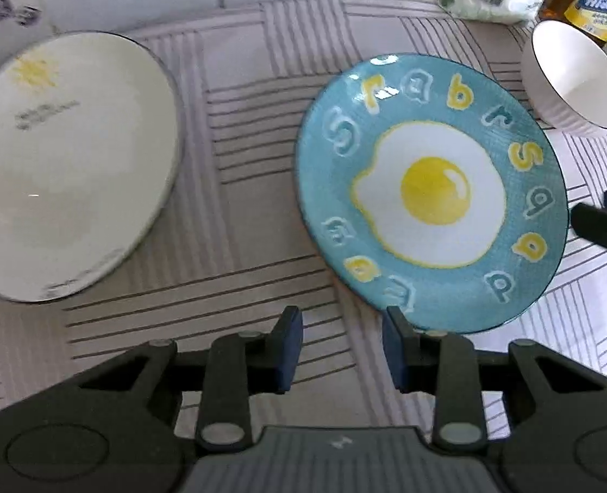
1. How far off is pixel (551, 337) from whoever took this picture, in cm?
27.0 cm
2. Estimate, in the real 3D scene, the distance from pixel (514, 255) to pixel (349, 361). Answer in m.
0.135 m
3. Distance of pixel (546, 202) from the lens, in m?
0.254 m
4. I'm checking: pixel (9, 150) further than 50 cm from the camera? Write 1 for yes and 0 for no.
0
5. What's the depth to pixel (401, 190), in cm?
27.5 cm
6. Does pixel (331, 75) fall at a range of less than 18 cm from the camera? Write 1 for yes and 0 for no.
0
